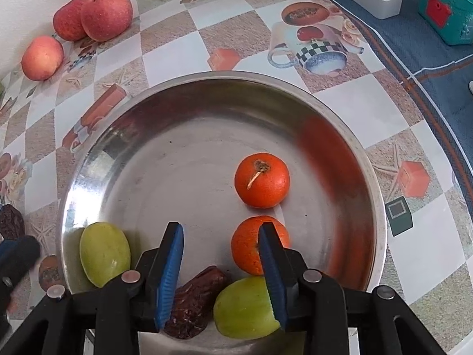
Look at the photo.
Tell me the width of the small orange located at (261, 182) in the real world. Give it in millimeters.
Approx. 35 mm.

Estimate the true distance between the small orange located at (261, 182) and the green fruit located at (243, 313). Give it in millimeters.
Approx. 77 mm.

